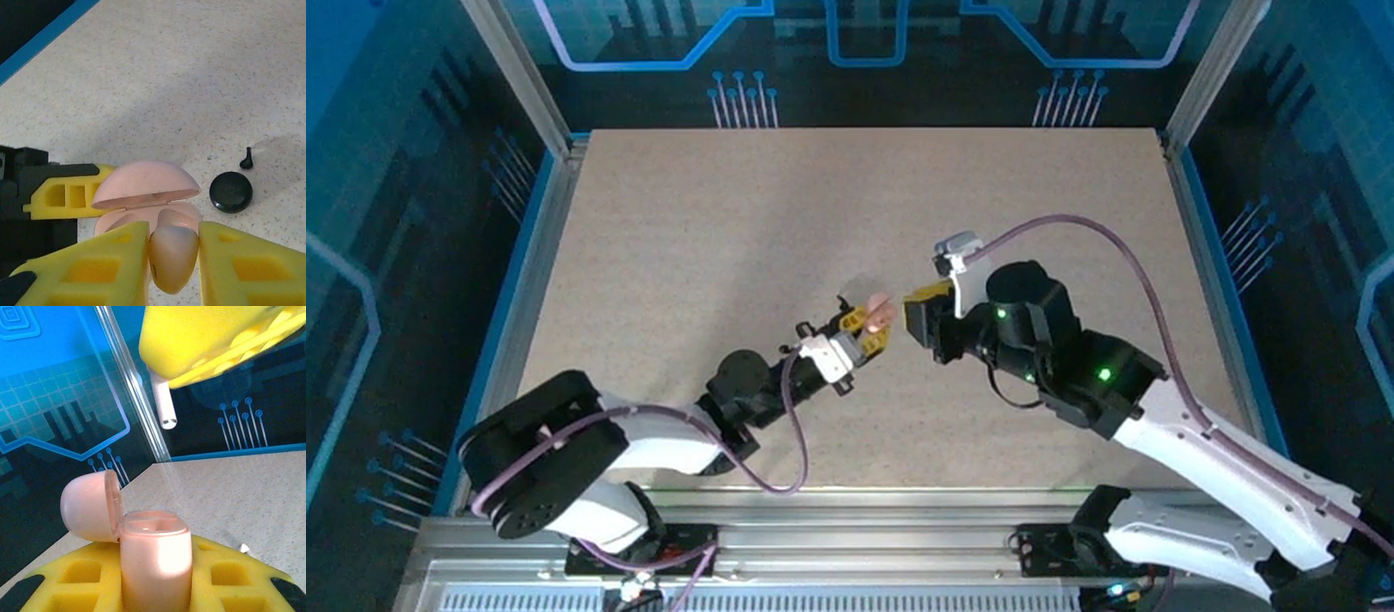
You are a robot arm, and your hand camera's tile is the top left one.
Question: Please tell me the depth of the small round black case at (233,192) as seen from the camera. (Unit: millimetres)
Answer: Its depth is about 363 mm.

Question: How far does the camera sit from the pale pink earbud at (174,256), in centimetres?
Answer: The depth is 8.3 cm.

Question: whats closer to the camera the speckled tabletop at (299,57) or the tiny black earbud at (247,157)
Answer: The tiny black earbud is the nearer one.

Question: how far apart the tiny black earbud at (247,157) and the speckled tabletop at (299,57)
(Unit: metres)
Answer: approx 0.193 m

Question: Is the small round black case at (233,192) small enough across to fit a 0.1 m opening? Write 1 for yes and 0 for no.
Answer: 1

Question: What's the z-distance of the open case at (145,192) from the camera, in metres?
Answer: Estimated at 0.131 m.

